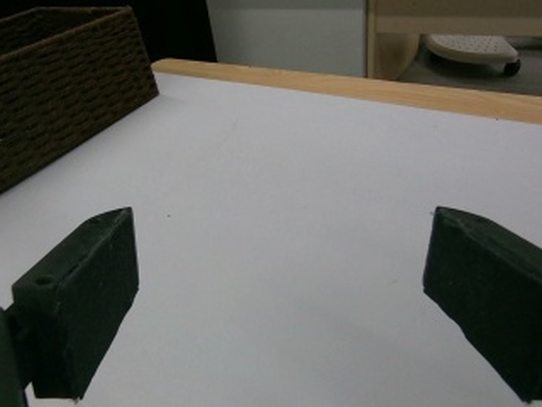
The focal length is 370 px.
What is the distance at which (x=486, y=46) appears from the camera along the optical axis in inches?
62.54

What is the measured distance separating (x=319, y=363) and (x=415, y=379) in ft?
0.162

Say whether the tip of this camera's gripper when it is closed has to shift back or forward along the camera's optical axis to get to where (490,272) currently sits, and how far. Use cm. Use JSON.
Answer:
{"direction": "back", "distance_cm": 3.2}

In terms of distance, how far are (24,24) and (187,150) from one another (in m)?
0.415

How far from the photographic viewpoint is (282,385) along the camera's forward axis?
198 millimetres

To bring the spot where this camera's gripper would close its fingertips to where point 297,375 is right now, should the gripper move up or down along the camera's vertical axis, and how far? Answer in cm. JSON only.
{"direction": "down", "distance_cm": 8.6}

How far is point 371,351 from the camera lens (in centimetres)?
20.6

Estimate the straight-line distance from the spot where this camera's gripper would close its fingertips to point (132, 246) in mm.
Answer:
42

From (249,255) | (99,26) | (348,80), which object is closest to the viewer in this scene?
(249,255)

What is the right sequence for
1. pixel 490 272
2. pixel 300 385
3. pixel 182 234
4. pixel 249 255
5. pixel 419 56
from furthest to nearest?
1. pixel 419 56
2. pixel 182 234
3. pixel 249 255
4. pixel 300 385
5. pixel 490 272

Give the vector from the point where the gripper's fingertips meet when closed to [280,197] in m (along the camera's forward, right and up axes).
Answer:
(0.204, 0.006, 0.014)

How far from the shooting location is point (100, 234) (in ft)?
0.262

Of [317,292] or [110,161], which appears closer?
[317,292]

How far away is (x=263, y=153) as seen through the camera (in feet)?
1.220

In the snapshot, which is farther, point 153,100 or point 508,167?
point 153,100

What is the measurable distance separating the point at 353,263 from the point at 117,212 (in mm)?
192

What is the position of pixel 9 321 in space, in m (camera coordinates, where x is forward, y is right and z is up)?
(0.062, -0.047, -0.021)

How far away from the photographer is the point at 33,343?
63 mm

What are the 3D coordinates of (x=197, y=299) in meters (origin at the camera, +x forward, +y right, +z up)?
(0.248, -0.051, -0.065)

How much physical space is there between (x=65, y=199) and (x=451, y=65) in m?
1.853

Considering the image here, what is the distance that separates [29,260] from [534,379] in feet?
1.131

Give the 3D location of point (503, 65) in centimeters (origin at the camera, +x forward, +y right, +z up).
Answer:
(166.7, 101.6, 60.5)

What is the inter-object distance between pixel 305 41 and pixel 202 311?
1.496 meters

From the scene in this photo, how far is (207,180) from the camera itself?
13.82 inches

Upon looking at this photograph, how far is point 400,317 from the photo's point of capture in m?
0.219

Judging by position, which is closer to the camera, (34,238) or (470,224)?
(470,224)

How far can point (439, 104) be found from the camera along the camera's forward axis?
16.68 inches
